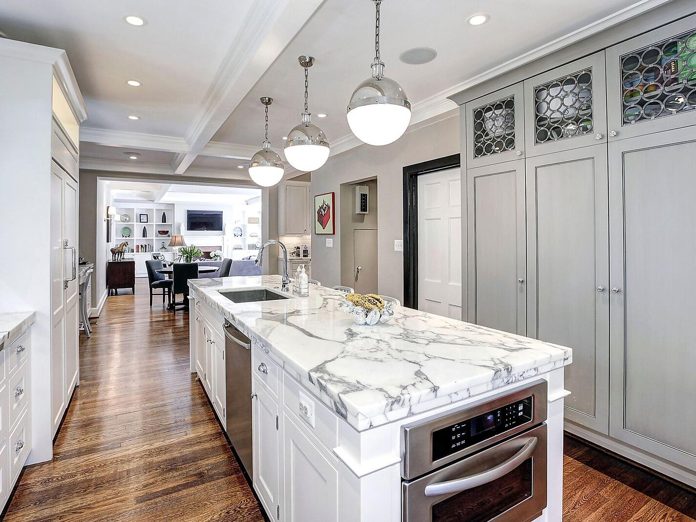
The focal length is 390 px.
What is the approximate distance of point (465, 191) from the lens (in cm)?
306

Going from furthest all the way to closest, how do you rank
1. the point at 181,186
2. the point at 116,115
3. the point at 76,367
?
the point at 181,186
the point at 116,115
the point at 76,367

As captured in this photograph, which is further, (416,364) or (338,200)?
(338,200)

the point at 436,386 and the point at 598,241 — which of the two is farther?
the point at 598,241

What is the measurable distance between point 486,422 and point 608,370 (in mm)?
1454

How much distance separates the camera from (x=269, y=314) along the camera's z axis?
2.05 m

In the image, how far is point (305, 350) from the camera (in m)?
1.41

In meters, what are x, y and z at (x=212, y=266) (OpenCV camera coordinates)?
(-3.10, 0.13, 9.00)

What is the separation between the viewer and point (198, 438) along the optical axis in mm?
2527

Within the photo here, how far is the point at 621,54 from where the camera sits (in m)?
2.09

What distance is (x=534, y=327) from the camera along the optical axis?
8.49 ft

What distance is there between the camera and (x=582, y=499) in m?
1.92

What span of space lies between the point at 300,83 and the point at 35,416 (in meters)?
2.83

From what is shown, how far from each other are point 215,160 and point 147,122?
2134mm

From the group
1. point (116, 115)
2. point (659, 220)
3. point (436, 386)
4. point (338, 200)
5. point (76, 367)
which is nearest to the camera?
point (436, 386)

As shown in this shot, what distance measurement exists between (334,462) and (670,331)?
186 centimetres

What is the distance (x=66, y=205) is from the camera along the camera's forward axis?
267 centimetres

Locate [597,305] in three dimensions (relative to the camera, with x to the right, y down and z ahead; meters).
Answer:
(1.41, 0.25, 2.24)

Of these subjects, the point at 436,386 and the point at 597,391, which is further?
the point at 597,391

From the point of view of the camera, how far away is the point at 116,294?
367 inches

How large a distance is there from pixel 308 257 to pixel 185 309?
8.18 feet

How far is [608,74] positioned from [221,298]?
261 centimetres

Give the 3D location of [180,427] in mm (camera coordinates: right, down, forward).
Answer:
(-1138, 1133, 2684)
